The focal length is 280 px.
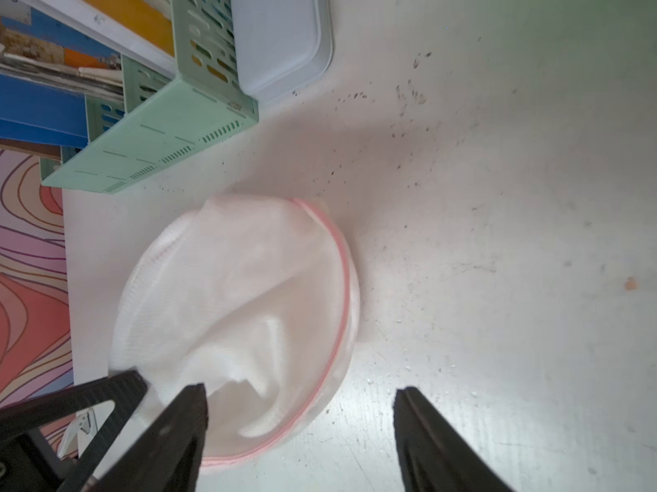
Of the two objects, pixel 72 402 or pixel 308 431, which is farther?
pixel 308 431

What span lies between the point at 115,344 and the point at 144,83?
0.772ft

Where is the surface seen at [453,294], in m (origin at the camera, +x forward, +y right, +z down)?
(0.203, 0.087, 0.032)

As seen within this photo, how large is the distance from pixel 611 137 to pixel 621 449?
160 mm

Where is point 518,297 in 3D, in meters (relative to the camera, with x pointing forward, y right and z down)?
(0.186, 0.119, 0.030)

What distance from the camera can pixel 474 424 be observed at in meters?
0.20

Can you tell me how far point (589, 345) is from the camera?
171 millimetres

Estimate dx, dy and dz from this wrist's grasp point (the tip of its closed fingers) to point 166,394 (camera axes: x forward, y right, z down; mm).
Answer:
(70, -94, 37)

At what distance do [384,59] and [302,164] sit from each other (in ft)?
0.33

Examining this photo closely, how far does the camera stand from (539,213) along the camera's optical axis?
180mm

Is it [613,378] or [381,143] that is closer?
[613,378]

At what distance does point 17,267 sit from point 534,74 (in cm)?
82.3

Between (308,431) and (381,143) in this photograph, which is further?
(308,431)

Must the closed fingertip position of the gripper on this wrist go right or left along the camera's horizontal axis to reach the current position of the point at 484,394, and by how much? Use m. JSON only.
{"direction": "right", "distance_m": 0.112}

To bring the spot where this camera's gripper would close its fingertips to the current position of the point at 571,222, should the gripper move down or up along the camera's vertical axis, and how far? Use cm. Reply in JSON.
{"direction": "up", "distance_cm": 6.3}

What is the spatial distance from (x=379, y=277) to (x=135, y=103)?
0.893 ft

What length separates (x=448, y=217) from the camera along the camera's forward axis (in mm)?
203

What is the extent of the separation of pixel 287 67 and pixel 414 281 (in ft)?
0.64

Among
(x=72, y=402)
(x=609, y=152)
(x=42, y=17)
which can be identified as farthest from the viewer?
(x=42, y=17)

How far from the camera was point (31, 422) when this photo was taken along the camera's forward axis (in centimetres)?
13.5

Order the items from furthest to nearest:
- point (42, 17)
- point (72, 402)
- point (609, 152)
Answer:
point (42, 17), point (609, 152), point (72, 402)

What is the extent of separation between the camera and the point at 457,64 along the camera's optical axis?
0.652ft

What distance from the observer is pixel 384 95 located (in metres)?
0.22

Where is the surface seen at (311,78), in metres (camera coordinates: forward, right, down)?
(0.247, -0.017, -0.141)

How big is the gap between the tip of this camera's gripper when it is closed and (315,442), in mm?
204

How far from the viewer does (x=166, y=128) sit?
26.5 cm

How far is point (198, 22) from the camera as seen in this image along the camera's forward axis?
0.750 ft
